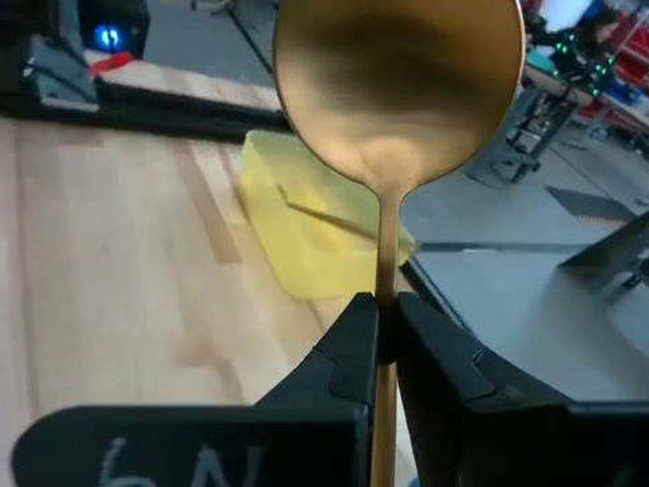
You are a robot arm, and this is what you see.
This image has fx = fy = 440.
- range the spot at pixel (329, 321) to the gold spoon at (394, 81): 32.0 cm.
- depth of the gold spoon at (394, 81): 10.2 cm.
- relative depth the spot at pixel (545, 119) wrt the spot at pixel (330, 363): 324.6 cm.
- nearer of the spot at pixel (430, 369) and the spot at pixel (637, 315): The spot at pixel (430, 369).
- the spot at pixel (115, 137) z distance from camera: 47.8 cm.
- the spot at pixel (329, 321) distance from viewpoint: 40.3 cm.
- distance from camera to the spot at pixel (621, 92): 447.7 cm.
